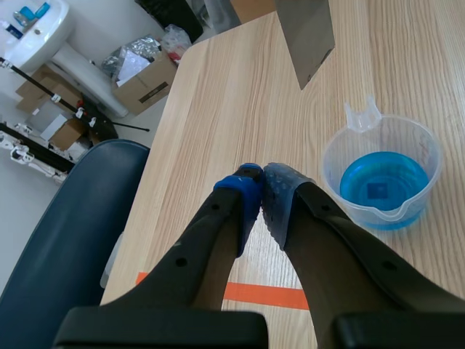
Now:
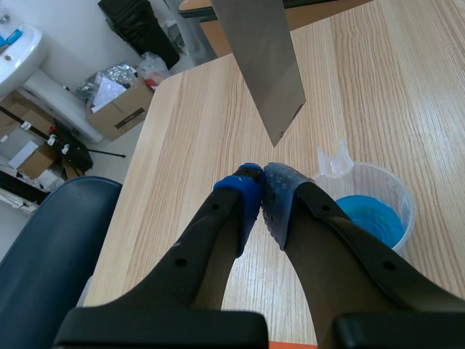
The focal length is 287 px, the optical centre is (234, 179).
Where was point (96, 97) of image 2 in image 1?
[121, 71]
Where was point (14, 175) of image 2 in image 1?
[46, 146]
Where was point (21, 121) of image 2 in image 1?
[51, 94]
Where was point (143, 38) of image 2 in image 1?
[167, 10]
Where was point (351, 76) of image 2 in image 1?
[383, 36]
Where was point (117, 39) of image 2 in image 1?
[141, 12]
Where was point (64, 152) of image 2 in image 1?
[91, 125]
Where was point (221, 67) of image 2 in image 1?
[247, 32]
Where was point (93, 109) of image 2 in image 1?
[118, 83]
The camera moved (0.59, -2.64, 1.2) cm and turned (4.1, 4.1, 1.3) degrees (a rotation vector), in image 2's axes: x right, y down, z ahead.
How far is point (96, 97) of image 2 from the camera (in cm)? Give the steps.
Match in image 1: (121, 71)
Lens distortion: small
With the camera's turn undone = (121, 71) rotated by (-4.1, -4.1, -1.3) degrees = (97, 94)
Shift in y = 94 − 97 = -3 px, too small to triangulate
Depth ≈ 201.0 cm
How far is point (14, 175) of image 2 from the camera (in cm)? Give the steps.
Match in image 1: (46, 146)
Lens distortion: small
With the camera's turn undone = (46, 146) rotated by (-4.1, -4.1, -1.3) degrees = (16, 170)
Shift in y = 170 − 175 = -5 px, too small to triangulate
Depth ≈ 156.4 cm
